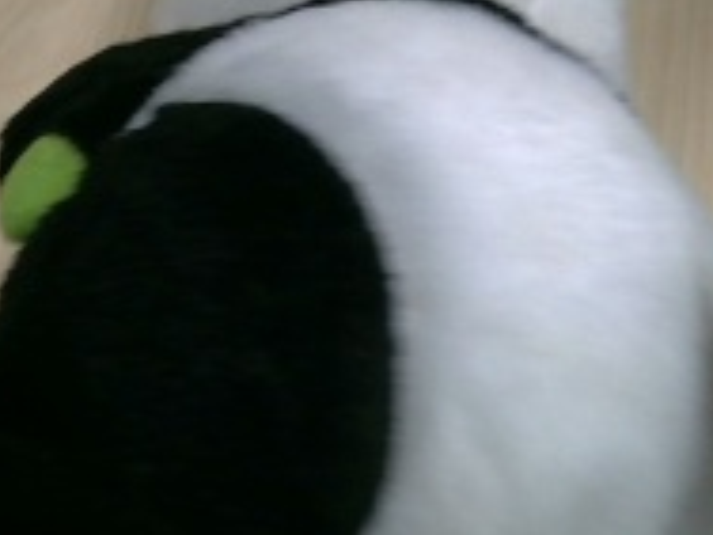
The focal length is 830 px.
What's the distance from my viewpoint to the plush at pixel column 453, row 320? Answer in m.
0.102
What's the distance from my viewpoint to the surface at column 608, row 521? Answer in m.
0.104
What's the distance from my viewpoint to the surface at column 354, row 343? Answer in m.
0.100
What's the distance from my viewpoint to the surface at column 525, row 457? Answer in m.
0.101
What's the distance from my viewpoint to the surface at column 85, row 533? Answer in m.
0.095
What's the distance from my viewpoint to the surface at column 441, row 130? Answer in m.
0.110
From the camera, how far is the surface at column 89, row 404? Answer in m.
0.098
